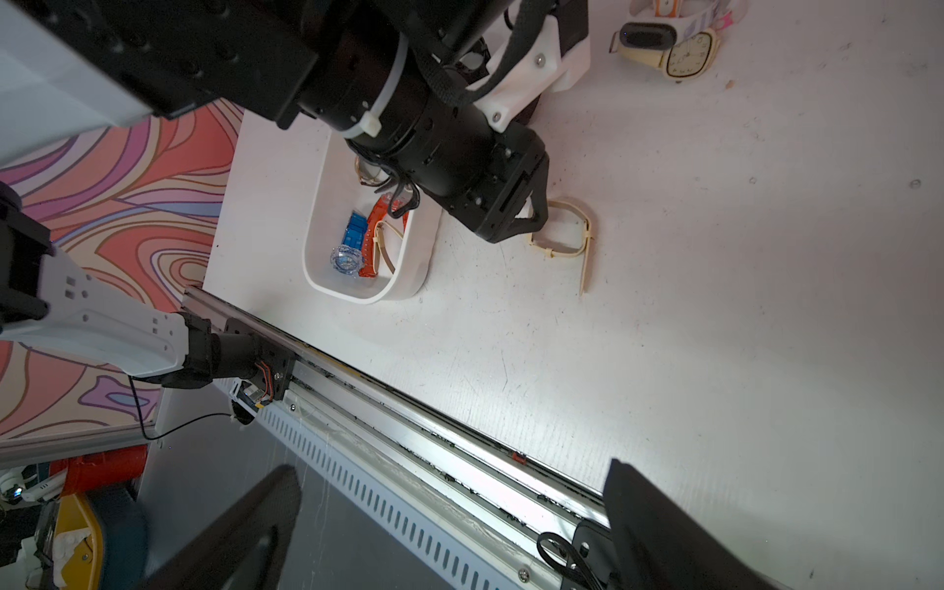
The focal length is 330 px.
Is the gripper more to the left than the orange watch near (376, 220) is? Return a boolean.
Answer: false
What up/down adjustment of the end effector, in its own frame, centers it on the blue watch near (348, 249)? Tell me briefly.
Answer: Move 45mm down.
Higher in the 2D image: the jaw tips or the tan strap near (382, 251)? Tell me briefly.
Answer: In the 2D image, the tan strap near (382, 251) appears higher than the jaw tips.
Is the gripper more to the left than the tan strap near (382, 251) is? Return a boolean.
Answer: false
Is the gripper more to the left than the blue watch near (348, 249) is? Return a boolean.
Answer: false
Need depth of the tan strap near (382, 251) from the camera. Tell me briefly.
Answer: 408mm, roughly.
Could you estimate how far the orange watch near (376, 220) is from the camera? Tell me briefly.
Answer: The orange watch near (376, 220) sits about 418mm away.
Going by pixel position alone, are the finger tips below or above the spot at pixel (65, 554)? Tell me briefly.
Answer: In the picture, the finger tips are above the spot at pixel (65, 554).
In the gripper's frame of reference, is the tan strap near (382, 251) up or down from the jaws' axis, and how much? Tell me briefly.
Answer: Go 51mm down.
